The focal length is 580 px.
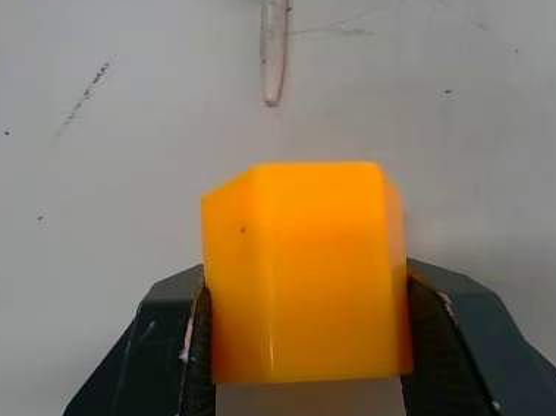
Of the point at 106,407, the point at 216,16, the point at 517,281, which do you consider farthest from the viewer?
the point at 216,16

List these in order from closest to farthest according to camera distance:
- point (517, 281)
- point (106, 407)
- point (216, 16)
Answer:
1. point (106, 407)
2. point (517, 281)
3. point (216, 16)

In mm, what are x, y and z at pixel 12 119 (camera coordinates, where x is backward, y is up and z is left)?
(-116, 18, 55)

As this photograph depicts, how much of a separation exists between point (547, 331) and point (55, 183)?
94 mm

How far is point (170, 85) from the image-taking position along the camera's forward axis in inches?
4.58

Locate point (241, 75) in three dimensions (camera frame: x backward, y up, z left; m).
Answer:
(-0.116, 0.027, 0.007)

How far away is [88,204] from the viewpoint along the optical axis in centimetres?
10.9

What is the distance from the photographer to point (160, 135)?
113mm

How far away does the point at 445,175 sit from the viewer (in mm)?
108

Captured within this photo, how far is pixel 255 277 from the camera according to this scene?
78mm

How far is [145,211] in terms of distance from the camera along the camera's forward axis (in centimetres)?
10.8

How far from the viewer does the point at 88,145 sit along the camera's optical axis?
0.113 metres

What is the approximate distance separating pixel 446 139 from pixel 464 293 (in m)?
0.041

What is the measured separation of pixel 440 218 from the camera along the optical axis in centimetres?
10.5

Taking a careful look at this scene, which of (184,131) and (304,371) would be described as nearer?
(304,371)

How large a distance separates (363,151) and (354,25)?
2.7cm

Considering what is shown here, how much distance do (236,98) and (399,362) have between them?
6.2 cm

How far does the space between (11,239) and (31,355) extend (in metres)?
0.023

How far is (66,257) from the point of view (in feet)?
0.349

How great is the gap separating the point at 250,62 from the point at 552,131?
0.059 meters

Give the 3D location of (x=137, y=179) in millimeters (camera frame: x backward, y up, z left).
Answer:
(-111, 6, 27)

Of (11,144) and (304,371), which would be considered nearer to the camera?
(304,371)

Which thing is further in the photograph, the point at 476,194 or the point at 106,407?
the point at 476,194
